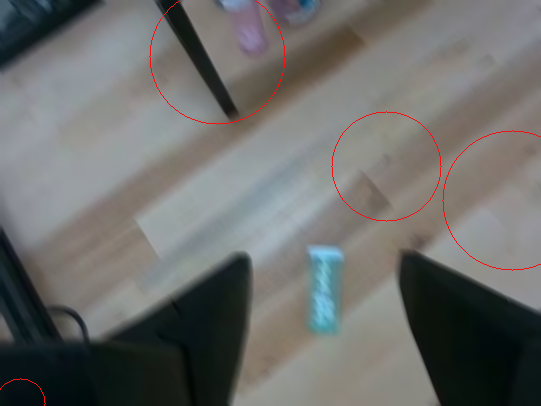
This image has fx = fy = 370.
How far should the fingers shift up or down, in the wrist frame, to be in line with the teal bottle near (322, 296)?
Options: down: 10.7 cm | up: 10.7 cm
down: 10.7 cm
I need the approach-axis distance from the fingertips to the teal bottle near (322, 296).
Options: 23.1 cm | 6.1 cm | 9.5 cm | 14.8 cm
14.8 cm
